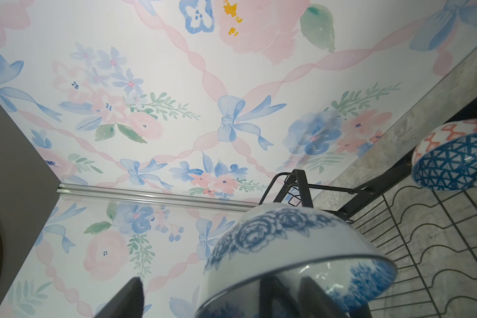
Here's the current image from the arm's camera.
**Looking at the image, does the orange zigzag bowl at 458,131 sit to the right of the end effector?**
yes

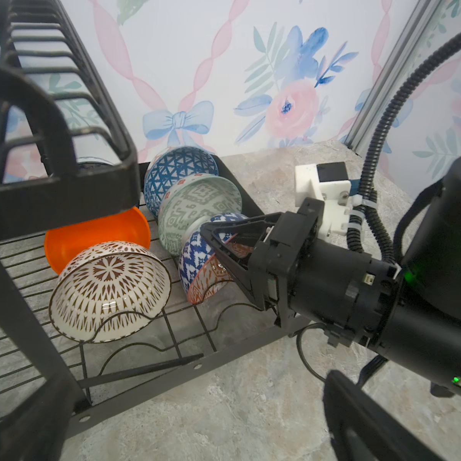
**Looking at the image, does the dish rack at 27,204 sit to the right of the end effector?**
no

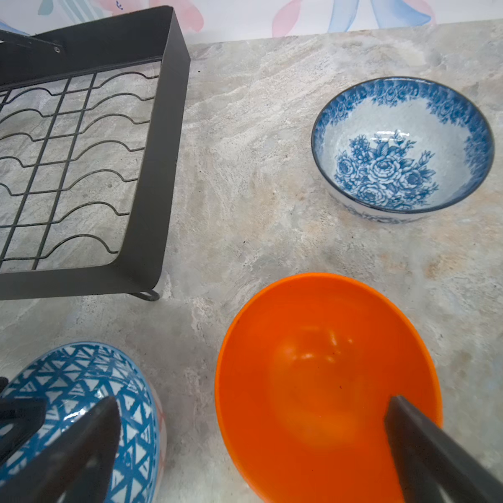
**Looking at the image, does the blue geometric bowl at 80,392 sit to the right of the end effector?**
no

